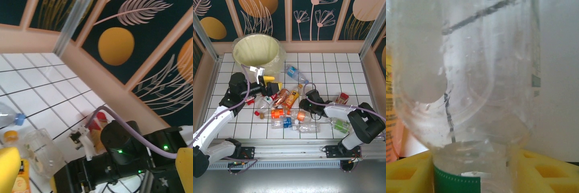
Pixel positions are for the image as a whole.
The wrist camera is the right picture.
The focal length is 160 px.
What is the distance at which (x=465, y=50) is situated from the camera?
112 millimetres

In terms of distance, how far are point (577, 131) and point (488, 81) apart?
5.7 cm

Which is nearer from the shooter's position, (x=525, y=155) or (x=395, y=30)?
(x=525, y=155)

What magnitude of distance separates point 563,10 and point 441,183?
4.09 inches

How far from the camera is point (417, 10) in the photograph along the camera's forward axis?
0.133m

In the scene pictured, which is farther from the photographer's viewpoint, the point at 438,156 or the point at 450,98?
the point at 450,98

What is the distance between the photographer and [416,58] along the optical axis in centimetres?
13.4

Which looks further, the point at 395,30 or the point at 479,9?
the point at 395,30

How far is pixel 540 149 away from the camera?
94mm

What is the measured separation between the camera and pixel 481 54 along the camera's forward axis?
10.7cm

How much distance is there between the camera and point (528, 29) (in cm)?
9.4

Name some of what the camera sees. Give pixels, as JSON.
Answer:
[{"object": "clear bottle", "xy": [464, 80]}]

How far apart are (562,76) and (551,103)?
1.6cm

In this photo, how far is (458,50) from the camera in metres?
0.114

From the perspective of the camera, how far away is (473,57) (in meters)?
0.109

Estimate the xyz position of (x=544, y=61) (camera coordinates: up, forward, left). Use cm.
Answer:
(2.0, 9.1, -3.4)

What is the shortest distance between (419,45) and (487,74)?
70 mm

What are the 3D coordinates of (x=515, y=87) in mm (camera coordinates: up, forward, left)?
(5, 99, -20)
